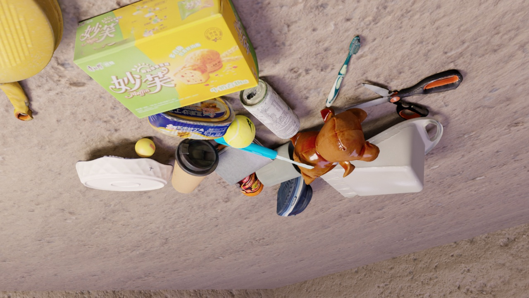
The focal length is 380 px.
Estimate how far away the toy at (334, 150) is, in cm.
78.5
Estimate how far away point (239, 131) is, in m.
0.72
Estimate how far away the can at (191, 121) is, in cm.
67.2
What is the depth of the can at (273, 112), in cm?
70.6
